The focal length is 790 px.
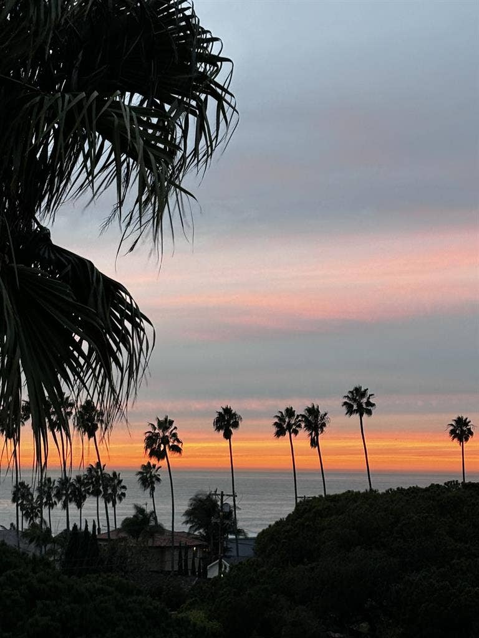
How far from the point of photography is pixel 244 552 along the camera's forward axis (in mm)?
77125

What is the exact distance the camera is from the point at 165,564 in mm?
76625

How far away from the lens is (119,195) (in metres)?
4.25

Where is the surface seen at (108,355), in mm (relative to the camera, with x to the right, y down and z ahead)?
(-782, 218, 4750)

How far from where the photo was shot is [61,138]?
413 cm

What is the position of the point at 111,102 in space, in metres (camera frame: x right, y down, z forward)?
(-0.70, -1.18, 4.33)

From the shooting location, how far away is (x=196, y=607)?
1339 cm

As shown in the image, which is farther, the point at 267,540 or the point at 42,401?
the point at 267,540

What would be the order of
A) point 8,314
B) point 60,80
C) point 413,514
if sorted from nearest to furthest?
point 8,314, point 60,80, point 413,514

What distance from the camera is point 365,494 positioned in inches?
655

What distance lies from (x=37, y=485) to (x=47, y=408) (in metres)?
0.41

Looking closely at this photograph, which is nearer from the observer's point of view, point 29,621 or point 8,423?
point 8,423

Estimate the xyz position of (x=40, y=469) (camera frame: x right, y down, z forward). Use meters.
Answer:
(-1.01, 0.76, 4.02)

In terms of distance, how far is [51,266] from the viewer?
494 centimetres

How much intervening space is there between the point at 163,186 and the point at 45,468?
1.62 m

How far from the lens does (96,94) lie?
13.9 feet

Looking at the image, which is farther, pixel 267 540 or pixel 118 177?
pixel 267 540

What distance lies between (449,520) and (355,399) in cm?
6100

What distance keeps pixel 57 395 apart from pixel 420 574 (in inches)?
404

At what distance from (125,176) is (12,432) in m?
1.70

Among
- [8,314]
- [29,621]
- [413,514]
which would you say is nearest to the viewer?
[8,314]

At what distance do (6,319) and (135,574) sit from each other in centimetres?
3527

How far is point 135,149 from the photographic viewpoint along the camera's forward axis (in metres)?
4.58
